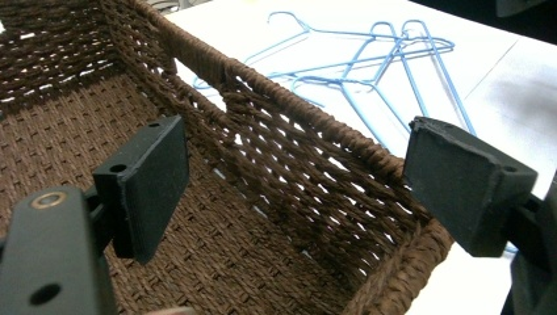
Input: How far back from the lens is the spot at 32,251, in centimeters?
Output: 5.2 cm
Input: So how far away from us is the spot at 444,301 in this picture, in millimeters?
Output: 195 mm
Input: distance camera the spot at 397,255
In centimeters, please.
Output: 10.3 cm
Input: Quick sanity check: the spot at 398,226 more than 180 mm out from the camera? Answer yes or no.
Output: no
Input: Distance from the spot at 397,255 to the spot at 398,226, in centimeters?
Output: 3.1 cm
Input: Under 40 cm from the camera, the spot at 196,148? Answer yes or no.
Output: yes
